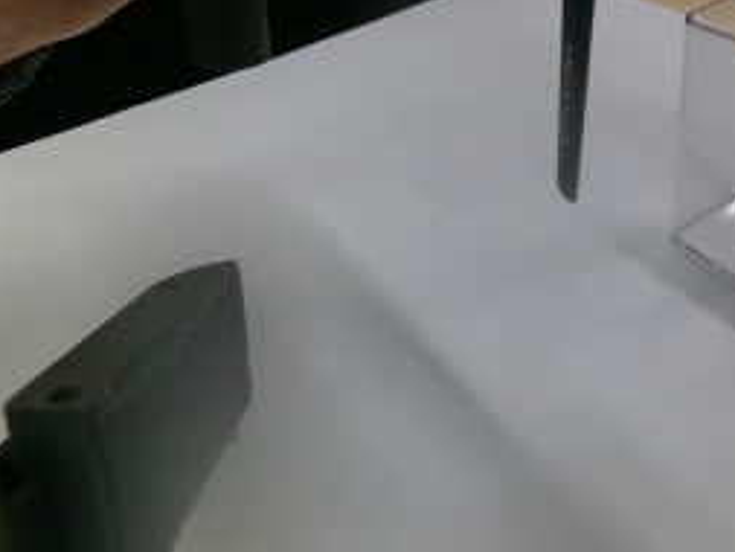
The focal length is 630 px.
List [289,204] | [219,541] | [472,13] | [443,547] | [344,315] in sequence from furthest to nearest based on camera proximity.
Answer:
[472,13] → [289,204] → [344,315] → [219,541] → [443,547]

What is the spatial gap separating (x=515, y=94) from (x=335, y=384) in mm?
231

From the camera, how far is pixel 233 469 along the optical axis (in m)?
0.24

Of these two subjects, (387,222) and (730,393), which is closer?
(730,393)

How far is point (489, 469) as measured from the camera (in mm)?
210

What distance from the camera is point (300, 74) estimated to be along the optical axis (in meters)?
0.49

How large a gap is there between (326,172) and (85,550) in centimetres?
31.8

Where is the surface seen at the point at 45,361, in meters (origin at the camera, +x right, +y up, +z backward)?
(-0.144, -0.038, -0.312)

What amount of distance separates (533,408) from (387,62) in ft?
1.06

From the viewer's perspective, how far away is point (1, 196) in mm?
445

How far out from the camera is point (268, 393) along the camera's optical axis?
10.32 inches

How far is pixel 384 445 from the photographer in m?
0.23

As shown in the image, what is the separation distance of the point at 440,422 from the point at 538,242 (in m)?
0.10

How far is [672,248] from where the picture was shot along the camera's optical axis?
0.26 m

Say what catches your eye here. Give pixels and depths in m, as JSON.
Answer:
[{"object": "dark handle", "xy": [570, 62], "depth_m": 0.125}]

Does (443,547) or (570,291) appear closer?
(443,547)

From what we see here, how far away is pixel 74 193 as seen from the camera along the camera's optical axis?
427mm

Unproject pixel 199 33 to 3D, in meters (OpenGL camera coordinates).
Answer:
(-0.049, 0.071, -0.191)
